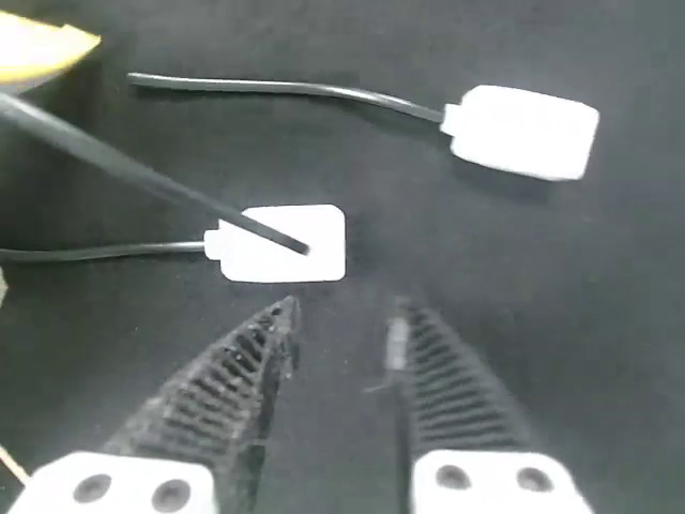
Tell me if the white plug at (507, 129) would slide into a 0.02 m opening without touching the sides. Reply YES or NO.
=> NO
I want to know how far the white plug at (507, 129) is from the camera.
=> 20 cm
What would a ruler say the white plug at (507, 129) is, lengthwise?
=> 6 cm
